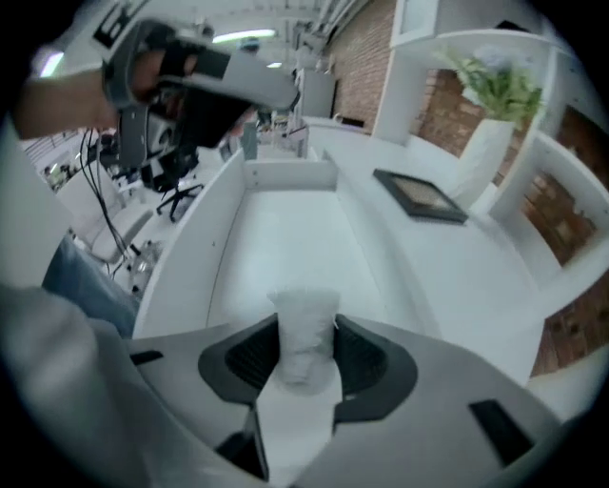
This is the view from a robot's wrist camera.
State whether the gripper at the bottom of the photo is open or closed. The gripper is closed around a soft white object.
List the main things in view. In view are an open white drawer, a gripper holding a soft white object, a dark frame, a white vase with flowers, white shelves, a brick wall, office chairs, and a person's hand with another handheld device.
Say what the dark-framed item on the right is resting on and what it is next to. The dark-framed item is on the white surface, next to the white vase.
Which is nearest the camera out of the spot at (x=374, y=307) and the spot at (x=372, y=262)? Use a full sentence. Checking the spot at (x=374, y=307) against the spot at (x=372, y=262), the one with less depth is the spot at (x=374, y=307).
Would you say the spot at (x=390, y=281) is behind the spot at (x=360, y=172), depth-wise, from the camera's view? no
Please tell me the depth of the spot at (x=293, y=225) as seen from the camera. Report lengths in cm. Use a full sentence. Measured from the camera, the spot at (x=293, y=225) is 30.7cm away.
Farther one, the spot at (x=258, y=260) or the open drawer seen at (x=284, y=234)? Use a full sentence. Checking the spot at (x=258, y=260) against the open drawer seen at (x=284, y=234), the farther from the camera turns out to be the open drawer seen at (x=284, y=234).
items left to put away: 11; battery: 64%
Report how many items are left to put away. There are 11 items left to put away.
